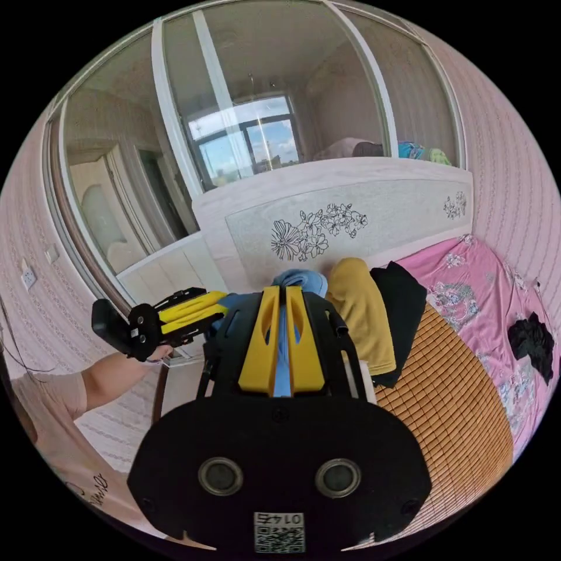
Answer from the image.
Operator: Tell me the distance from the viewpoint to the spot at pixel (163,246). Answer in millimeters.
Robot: 729 mm
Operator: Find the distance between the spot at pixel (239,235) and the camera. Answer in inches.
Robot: 23.6 in
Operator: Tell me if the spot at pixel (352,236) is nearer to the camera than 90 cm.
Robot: yes
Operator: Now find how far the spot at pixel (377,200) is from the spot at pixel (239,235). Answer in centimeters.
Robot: 61.1 cm
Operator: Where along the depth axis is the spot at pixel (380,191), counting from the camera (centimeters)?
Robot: 57.1 cm
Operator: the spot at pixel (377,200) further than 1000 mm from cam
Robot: no
